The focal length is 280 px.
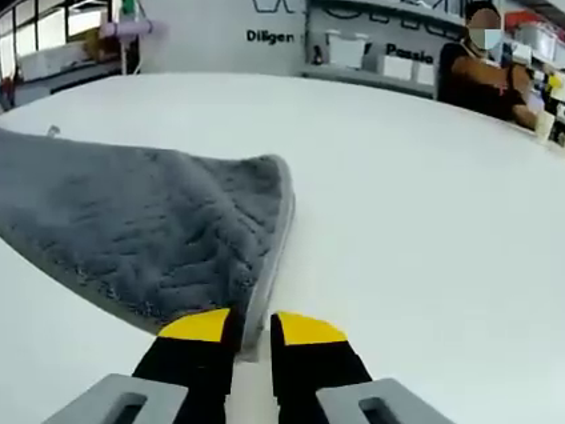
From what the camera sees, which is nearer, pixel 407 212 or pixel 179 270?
pixel 179 270

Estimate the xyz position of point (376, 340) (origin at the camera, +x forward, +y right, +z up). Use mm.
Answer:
(132, 51, -68)

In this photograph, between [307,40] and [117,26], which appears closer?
[117,26]

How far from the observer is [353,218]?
22.3cm

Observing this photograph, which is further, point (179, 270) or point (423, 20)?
point (423, 20)

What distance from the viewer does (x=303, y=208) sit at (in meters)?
0.229

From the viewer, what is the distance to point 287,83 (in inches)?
29.48

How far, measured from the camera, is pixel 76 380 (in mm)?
89

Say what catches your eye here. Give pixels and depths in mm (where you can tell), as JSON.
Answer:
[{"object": "white table", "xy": [445, 212], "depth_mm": 239}, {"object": "person", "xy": [477, 64]}, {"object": "grey quilted towel", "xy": [137, 231], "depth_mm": 171}]

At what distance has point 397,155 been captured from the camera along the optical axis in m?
0.347

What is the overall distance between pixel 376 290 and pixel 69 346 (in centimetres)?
17.5

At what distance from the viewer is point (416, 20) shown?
1880 millimetres

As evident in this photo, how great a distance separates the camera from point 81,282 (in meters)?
0.134

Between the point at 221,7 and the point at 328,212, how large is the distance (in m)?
2.721

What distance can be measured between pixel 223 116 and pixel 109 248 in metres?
0.326

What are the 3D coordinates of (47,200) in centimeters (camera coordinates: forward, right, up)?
(18.5, -20.5, 0.4)

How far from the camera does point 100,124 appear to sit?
0.382 metres

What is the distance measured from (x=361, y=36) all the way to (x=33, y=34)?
5.428 meters
